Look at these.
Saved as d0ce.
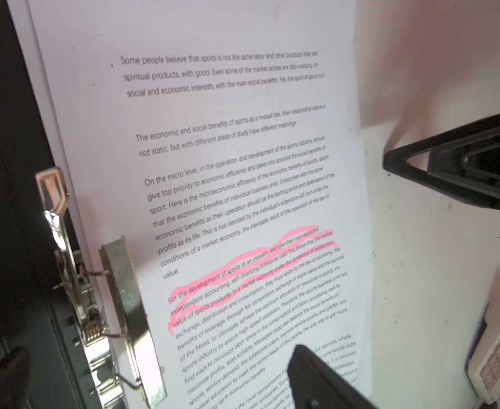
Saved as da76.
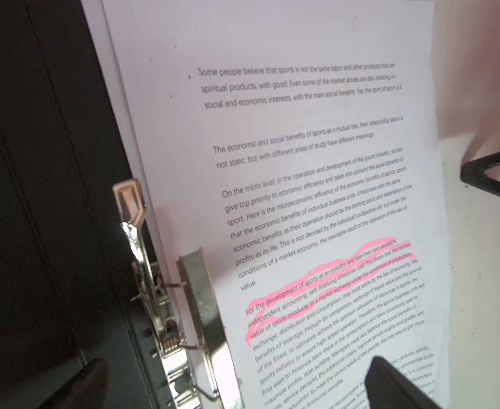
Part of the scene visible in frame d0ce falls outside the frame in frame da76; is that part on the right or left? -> right
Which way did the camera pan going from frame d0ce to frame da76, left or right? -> left
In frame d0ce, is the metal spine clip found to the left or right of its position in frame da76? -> left
